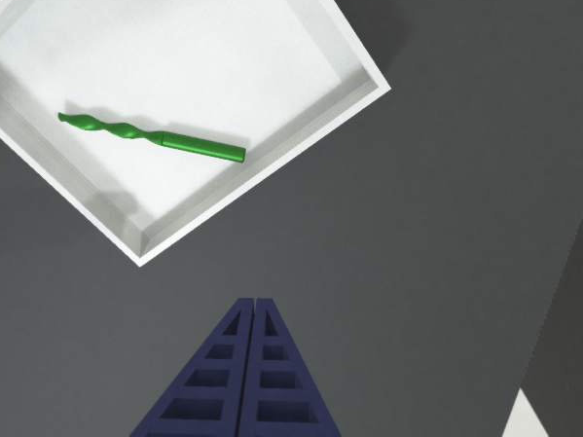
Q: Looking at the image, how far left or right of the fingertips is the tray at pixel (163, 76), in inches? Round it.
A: 2 inches left or so.
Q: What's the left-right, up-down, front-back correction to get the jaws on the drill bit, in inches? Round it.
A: Looks like 2 inches left, 1 inch up and 4 inches forward.
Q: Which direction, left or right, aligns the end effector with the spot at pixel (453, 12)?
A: Hmm, right.
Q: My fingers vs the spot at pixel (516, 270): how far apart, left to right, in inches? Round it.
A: Just about 5 inches right.
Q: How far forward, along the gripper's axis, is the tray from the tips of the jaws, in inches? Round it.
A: It's 4 inches.
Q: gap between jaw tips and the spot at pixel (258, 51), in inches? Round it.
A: Looks like 4 inches.
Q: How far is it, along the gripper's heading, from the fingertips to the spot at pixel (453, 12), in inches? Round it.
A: About 4 inches, forward only.
